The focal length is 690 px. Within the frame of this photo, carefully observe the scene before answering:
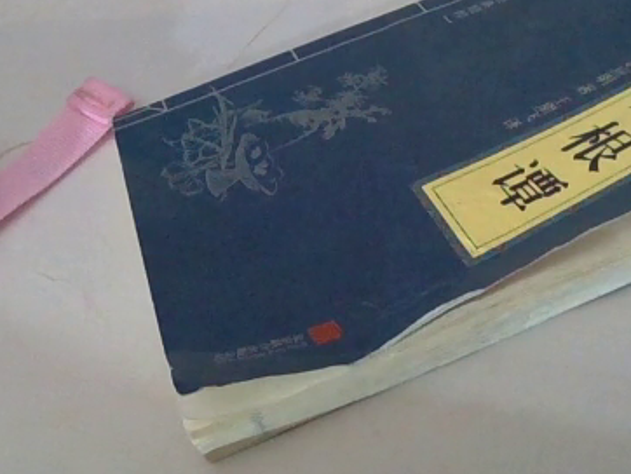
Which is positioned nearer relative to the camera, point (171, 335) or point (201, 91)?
point (171, 335)

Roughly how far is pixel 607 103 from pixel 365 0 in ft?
0.380

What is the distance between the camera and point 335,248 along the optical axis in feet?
0.593

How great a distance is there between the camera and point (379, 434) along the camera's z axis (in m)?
0.162

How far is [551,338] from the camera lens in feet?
0.561

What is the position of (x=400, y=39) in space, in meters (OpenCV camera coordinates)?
(0.029, -0.069, 0.238)

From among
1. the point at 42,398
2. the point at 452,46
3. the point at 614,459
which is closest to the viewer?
the point at 614,459

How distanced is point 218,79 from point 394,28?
6.5 centimetres

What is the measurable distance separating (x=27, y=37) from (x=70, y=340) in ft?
0.549

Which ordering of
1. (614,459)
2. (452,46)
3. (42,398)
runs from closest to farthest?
(614,459)
(42,398)
(452,46)

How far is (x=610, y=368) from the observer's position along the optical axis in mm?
164

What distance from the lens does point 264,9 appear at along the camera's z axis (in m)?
0.279

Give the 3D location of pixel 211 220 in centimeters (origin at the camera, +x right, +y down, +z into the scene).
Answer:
(-3.0, -0.5, 19.6)

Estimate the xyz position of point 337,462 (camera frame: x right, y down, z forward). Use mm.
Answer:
(5, 53, 160)

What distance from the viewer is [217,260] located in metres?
0.185

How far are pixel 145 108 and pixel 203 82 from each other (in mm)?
26

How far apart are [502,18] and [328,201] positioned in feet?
0.319

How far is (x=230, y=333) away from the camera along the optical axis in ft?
0.542

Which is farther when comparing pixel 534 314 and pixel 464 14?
pixel 464 14

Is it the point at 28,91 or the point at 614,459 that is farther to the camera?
the point at 28,91

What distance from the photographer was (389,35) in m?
0.241

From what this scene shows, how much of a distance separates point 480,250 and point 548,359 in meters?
0.031

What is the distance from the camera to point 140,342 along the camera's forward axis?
189mm
